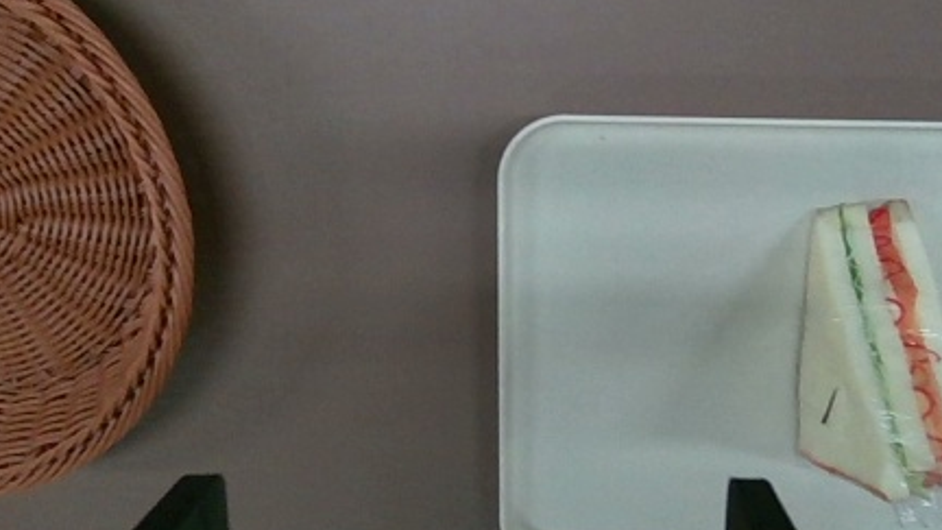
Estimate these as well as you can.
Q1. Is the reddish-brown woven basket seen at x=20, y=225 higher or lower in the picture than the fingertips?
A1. The reddish-brown woven basket seen at x=20, y=225 is higher in the picture.

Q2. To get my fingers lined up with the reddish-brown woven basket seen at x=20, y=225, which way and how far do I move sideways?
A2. Taken left-right from the claw, the reddish-brown woven basket seen at x=20, y=225 is located 10.3 inches left.

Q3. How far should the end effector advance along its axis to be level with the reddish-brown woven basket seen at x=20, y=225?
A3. Ignoring sideways offset, the reddish-brown woven basket seen at x=20, y=225 is ahead of the fingertips along the approach axis by 11.1 inches.

